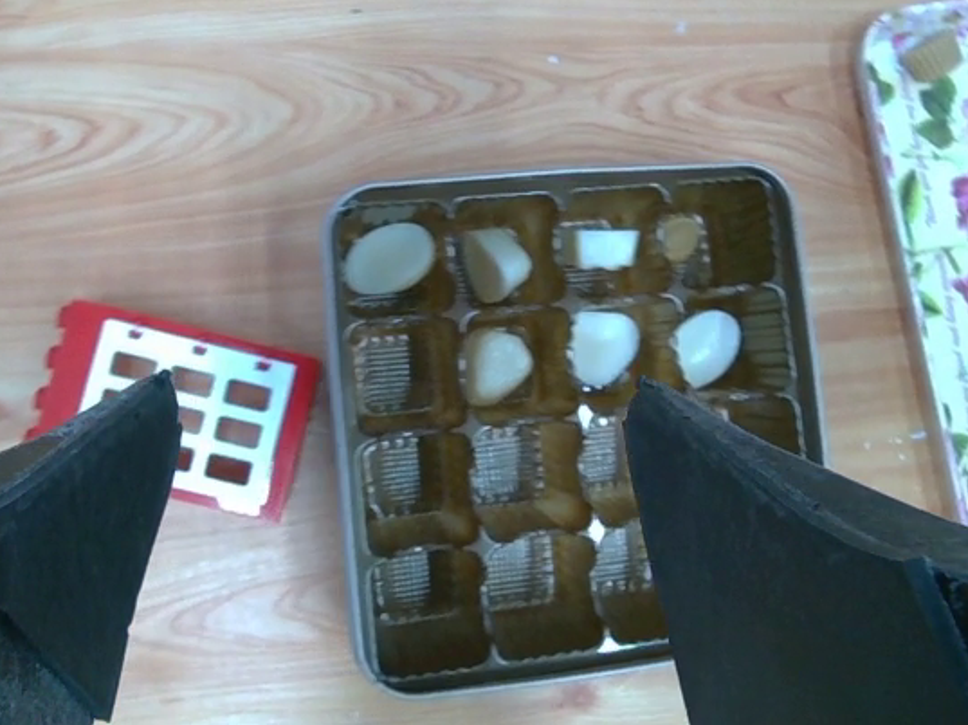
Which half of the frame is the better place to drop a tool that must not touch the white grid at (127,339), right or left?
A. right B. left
A.
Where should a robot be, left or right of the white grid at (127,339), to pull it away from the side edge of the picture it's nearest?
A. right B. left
A.
